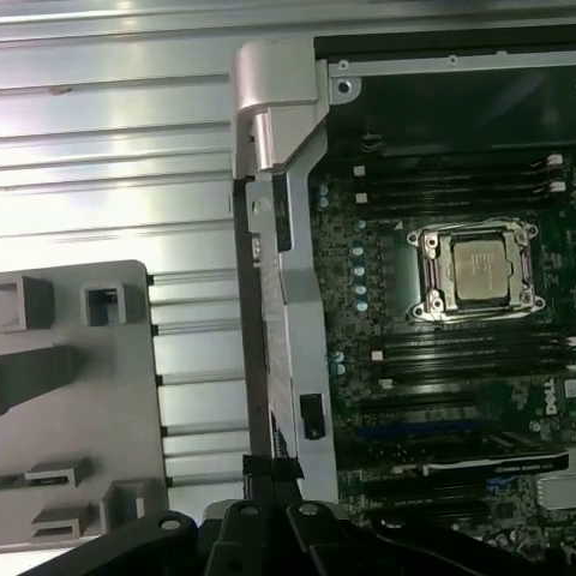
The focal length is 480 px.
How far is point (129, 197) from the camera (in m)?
0.377
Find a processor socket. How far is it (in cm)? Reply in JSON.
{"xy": [475, 263], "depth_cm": 35.4}
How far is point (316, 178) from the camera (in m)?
0.363
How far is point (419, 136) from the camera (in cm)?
33.5
